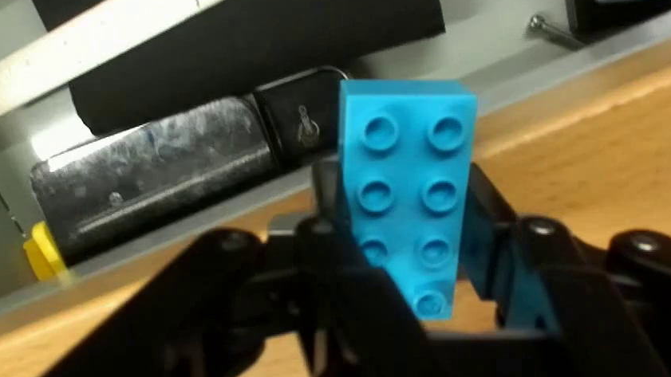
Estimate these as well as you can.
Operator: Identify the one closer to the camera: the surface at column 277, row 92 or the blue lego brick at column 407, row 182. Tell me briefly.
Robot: I'd say the blue lego brick at column 407, row 182.
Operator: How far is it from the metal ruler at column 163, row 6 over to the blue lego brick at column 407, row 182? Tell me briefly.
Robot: About 17.3 cm.
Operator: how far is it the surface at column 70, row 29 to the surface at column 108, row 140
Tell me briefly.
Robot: Estimated: 6.0 cm.
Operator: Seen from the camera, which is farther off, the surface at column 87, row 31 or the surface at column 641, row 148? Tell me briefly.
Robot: I think the surface at column 87, row 31.
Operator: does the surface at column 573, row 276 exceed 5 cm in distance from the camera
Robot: Yes
